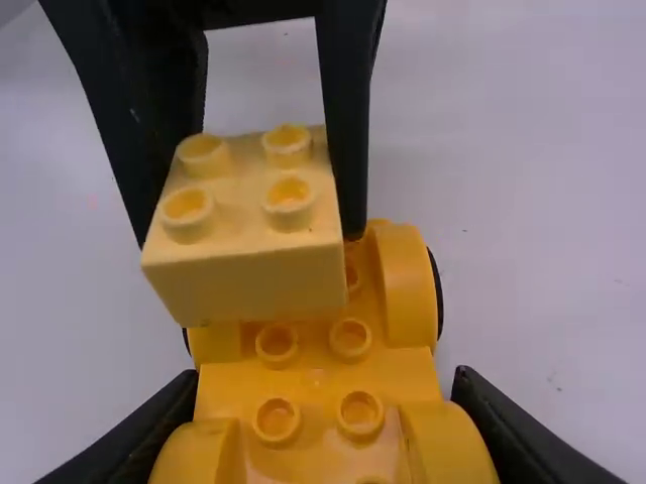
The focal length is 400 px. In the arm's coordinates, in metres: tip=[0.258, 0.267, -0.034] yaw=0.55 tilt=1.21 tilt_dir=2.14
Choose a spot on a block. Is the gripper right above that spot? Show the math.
Block: pixel (243, 246)
Spot straight below the gripper: (327, 391)
Offset right in the image ≈ -0.012 m
Offset up in the image ≈ 0.005 m
Image right, in the arm's axes = (cos(yaw), sin(yaw)) = (cos(0.55), sin(0.55)) = (0.853, 0.523)
Image up, in the arm's axes = (-sin(yaw), cos(yaw)) = (-0.523, 0.853)
Move = offset right * image right + offset up * image up = -0.012 * (0.853, 0.523) + 0.005 * (-0.523, 0.853) = (-0.013, -0.002) m
Target = tip + move = (0.258, 0.267) + (-0.013, -0.002) = (0.245, 0.265) m
Length of the move = sqrt((-0.013)^2 + (-0.002)^2) = 0.013 m
Lined up (within 0.02 m)? 0.013 < 0.02, so yes
